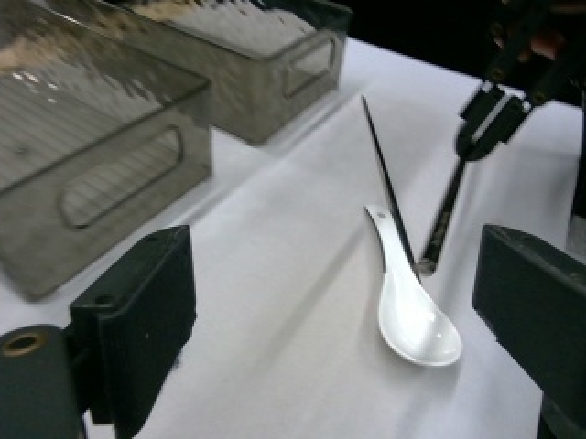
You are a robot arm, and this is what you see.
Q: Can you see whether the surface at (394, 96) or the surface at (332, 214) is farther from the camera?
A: the surface at (394, 96)
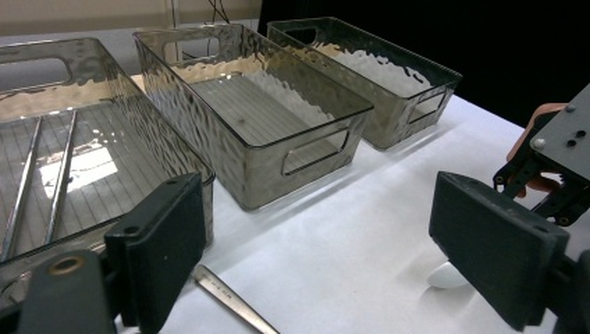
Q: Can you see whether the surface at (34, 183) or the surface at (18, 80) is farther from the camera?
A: the surface at (18, 80)
